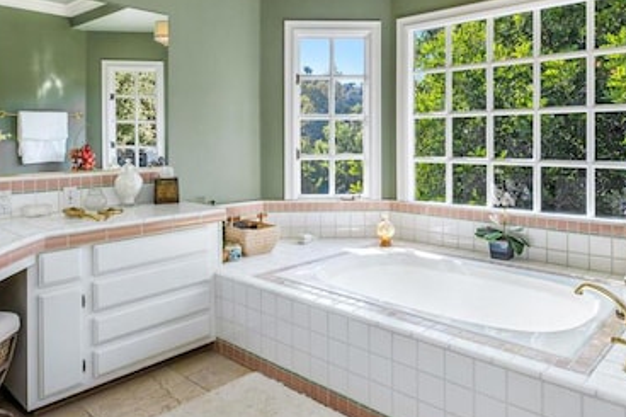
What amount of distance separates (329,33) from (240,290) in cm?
198

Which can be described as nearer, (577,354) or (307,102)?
(577,354)

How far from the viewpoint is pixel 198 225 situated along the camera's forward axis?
109 inches

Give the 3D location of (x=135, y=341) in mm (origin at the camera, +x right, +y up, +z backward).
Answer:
(-897, -654, -2564)

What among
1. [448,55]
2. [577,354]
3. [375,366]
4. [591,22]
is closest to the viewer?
[577,354]

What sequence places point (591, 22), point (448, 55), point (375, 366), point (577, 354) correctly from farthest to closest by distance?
point (448, 55) > point (591, 22) > point (375, 366) > point (577, 354)

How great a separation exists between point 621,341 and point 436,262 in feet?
4.36

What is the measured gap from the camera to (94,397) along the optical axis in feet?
8.08

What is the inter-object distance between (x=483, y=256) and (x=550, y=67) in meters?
1.26

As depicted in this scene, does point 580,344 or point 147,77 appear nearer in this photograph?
point 580,344

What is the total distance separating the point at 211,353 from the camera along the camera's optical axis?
293cm

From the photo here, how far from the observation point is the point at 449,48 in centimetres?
334

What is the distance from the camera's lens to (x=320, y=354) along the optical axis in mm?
2386

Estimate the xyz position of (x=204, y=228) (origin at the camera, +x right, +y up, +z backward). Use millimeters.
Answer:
(-614, -103, -2809)

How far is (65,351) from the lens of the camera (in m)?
2.31

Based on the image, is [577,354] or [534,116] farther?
[534,116]

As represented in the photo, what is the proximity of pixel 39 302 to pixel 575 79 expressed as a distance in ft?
10.2

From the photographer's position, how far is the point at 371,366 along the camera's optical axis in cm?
218

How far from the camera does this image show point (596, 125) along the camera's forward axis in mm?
2850

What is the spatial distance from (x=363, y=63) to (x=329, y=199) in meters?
1.06

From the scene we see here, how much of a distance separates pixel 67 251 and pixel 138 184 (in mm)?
694

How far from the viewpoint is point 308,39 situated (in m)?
3.54

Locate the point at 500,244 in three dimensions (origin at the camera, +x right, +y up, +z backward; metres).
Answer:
(1.15, -0.20, -3.03)
